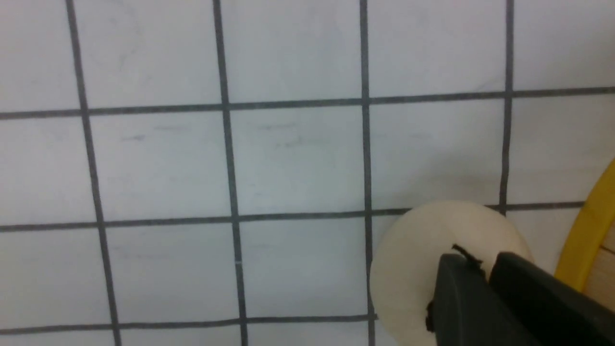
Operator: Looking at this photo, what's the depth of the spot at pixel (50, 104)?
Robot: about 14.9 centimeters
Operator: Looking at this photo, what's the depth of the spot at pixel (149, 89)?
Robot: about 14.8 centimeters
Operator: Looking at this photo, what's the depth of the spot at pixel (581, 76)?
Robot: about 14.7 centimeters
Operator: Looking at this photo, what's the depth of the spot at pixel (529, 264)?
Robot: about 11.8 centimeters
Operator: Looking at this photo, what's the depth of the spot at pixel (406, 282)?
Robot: about 13.2 centimeters
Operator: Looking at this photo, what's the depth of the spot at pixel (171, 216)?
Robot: about 15.6 centimeters
